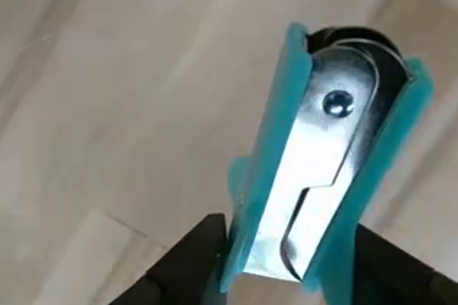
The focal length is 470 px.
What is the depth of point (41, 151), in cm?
15.3
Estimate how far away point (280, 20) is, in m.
0.147
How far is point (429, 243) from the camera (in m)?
0.167
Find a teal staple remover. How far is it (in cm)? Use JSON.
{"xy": [350, 94], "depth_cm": 7.1}
